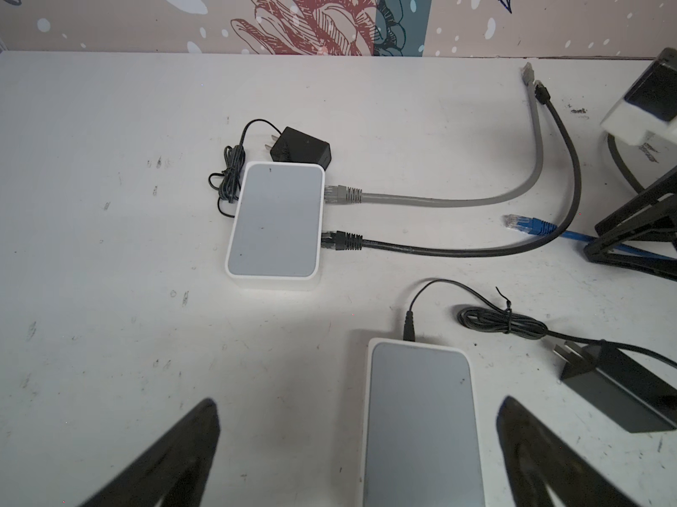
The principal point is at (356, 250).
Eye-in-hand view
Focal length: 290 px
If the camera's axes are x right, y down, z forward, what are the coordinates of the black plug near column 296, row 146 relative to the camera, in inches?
-2.3, -3.6, 11.0

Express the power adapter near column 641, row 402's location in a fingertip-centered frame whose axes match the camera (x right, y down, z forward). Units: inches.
6.8, 1.5, 3.1

